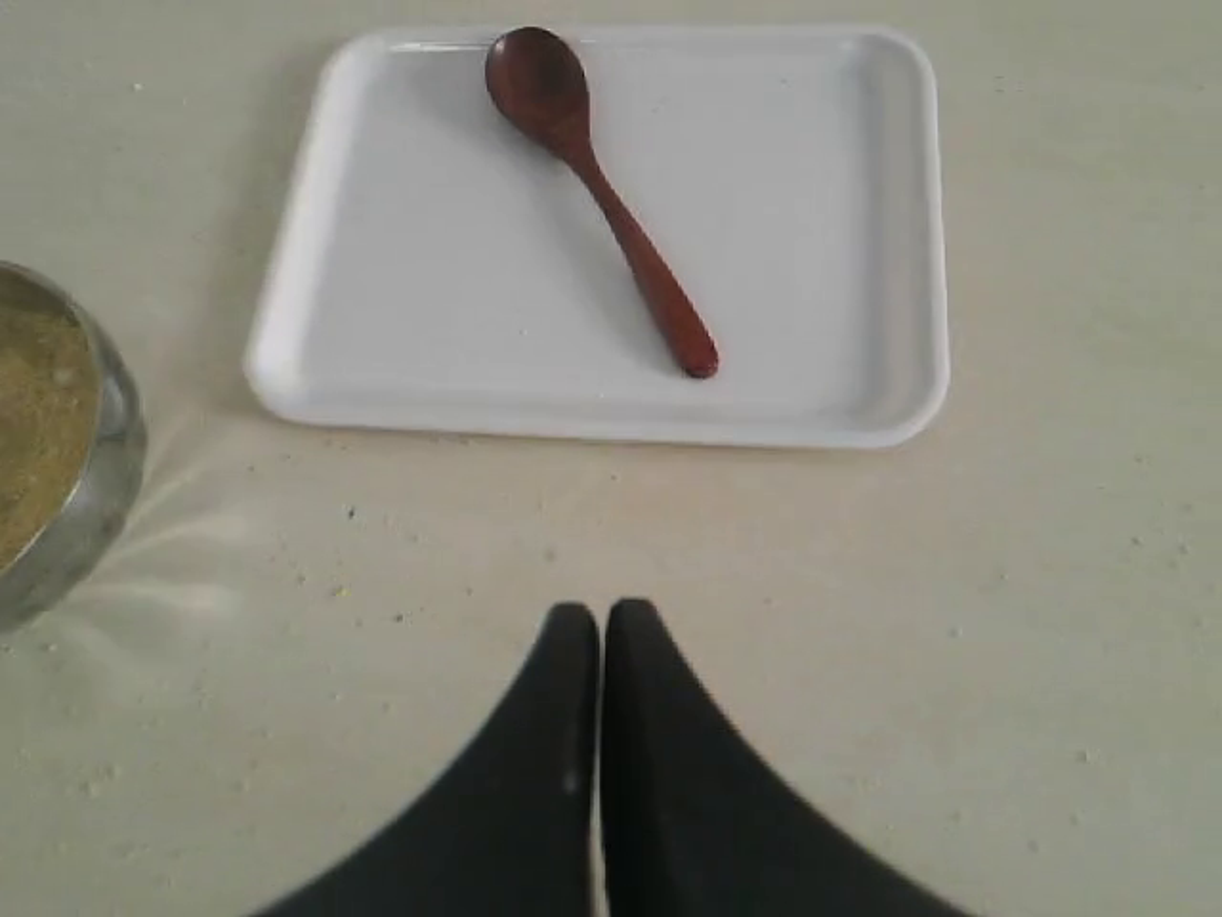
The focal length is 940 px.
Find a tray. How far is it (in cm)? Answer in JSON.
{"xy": [451, 291], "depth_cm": 38.5}
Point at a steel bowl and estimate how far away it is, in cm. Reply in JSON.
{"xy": [69, 545], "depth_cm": 30.6}
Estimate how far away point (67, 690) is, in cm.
33.7
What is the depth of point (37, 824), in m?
0.319
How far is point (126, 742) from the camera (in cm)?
32.7
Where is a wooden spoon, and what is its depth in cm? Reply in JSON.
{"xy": [531, 71], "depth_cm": 40.9}
